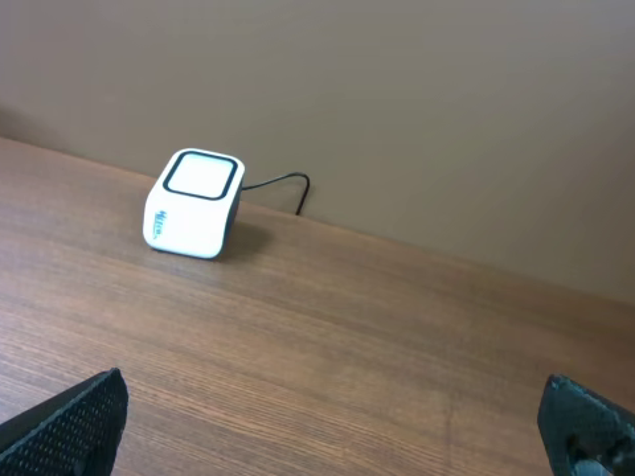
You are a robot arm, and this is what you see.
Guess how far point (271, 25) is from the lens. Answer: Approximately 53.9 cm
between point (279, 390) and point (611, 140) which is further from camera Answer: Point (611, 140)
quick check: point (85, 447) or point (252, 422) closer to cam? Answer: Point (85, 447)
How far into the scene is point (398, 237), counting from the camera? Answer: Approximately 62.0 cm
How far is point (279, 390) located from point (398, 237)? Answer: Approximately 34.3 cm
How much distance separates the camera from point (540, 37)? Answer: Approximately 47.9 cm
